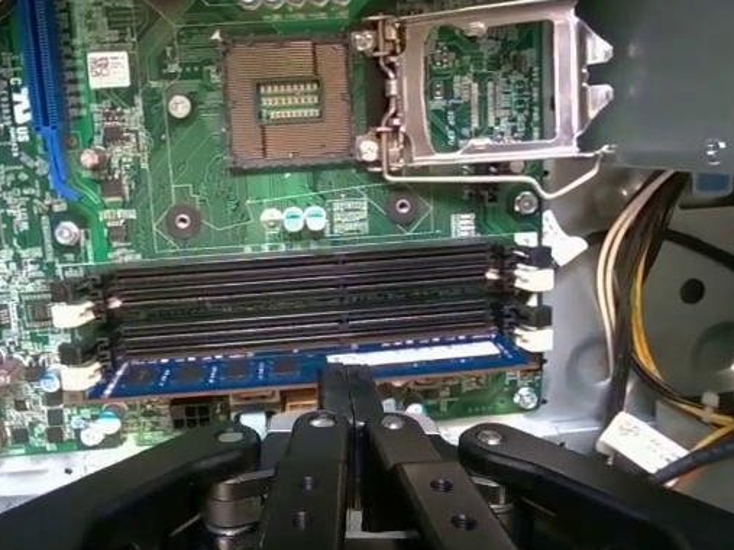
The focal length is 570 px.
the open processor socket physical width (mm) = 40
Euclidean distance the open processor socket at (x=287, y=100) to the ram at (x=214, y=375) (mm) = 91
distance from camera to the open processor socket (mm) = 188
